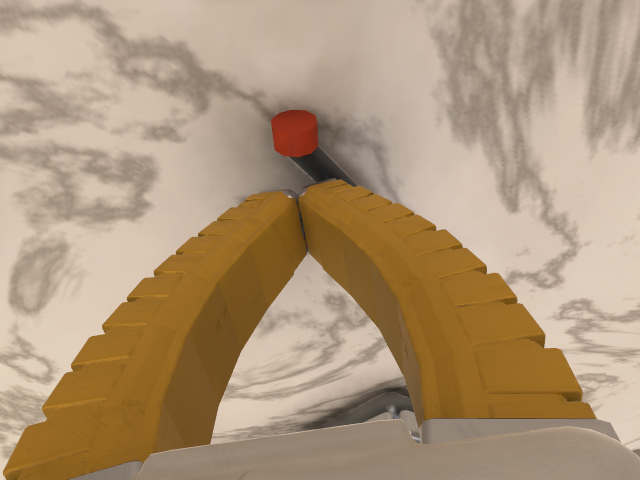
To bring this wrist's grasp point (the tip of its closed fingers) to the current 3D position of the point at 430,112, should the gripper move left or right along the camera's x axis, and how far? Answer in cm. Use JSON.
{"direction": "right", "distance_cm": 5.2}

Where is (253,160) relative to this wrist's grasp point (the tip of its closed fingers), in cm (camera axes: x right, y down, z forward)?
(-2.2, -2.6, 1.0)

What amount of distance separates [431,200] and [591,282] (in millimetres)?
142

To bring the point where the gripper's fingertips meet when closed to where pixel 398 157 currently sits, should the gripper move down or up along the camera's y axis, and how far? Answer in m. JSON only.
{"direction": "up", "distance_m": 0.028}

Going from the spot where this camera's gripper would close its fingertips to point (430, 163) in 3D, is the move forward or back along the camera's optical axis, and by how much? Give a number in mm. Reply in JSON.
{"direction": "forward", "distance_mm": 19}

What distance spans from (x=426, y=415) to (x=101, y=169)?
165mm

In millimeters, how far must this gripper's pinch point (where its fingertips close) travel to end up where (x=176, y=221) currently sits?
69

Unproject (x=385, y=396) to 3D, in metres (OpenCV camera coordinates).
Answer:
(0.054, 0.129, 0.343)

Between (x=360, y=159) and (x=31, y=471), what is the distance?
151 mm

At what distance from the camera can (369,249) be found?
0.369ft

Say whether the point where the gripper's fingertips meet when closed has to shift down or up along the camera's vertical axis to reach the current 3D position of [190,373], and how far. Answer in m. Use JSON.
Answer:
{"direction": "down", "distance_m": 0.038}

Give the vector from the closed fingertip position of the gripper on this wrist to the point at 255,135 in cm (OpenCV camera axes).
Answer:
(-1.9, -3.4, 0.2)

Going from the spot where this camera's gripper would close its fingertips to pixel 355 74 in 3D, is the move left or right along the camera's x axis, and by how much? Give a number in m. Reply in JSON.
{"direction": "right", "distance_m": 0.020}

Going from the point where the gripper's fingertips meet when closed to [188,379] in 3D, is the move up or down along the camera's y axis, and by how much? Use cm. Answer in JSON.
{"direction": "down", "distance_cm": 3.9}

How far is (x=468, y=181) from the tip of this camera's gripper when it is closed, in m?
0.085

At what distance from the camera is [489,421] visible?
2.26 inches

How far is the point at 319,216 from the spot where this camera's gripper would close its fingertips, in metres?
0.030

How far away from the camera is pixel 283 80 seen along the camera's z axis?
0.154 metres

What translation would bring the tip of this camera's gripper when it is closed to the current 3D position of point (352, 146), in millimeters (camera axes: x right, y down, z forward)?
(21, -32, 9)

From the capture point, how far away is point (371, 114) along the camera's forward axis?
16.7 centimetres
